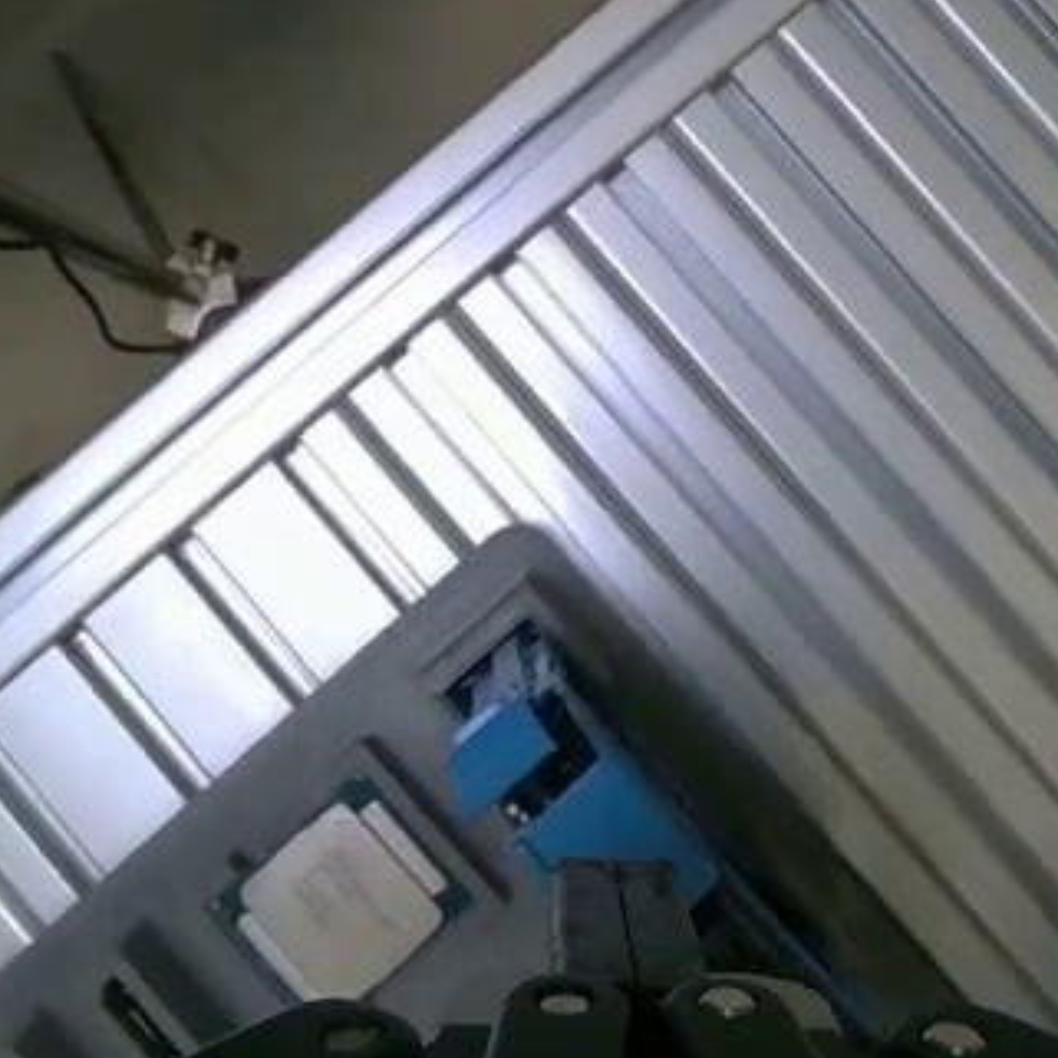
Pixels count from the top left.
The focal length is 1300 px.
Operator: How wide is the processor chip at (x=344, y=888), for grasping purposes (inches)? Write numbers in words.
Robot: two inches
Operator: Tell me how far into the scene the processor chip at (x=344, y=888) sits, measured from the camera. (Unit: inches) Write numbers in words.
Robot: thirteen inches
